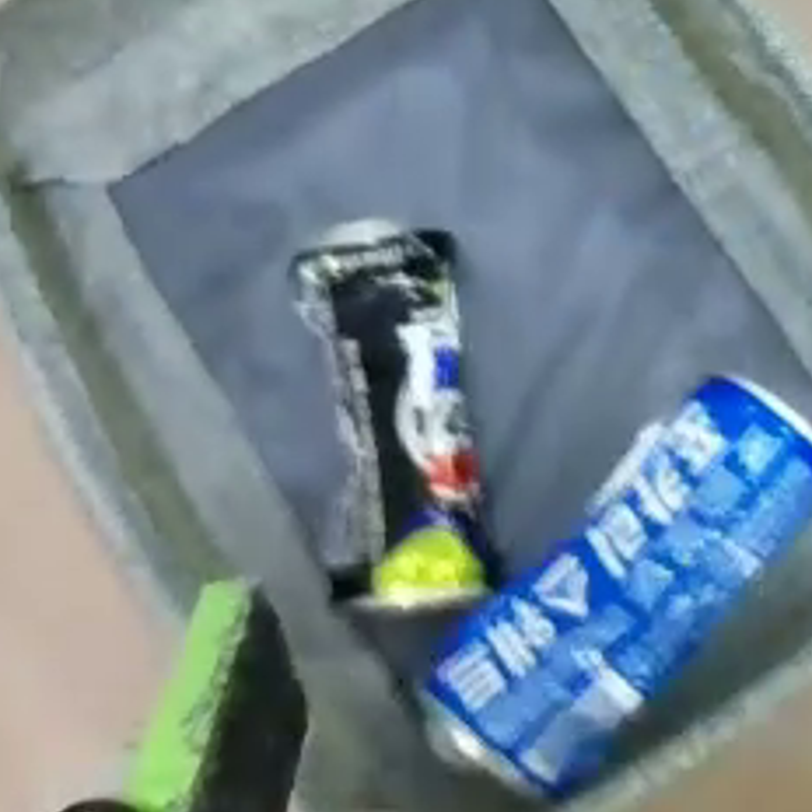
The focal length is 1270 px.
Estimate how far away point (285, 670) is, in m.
0.135
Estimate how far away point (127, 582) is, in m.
0.384
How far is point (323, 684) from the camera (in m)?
0.370
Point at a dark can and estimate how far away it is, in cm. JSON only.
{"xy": [404, 547], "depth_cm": 33.8}
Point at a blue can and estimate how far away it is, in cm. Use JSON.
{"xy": [565, 652], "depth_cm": 32.9}
